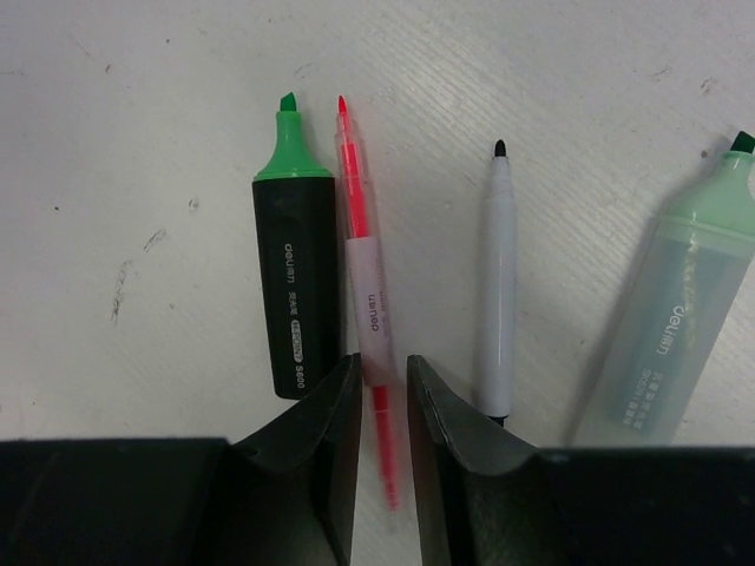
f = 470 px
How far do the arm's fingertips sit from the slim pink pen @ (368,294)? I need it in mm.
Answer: 17 mm
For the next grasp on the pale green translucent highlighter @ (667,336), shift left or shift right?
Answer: right
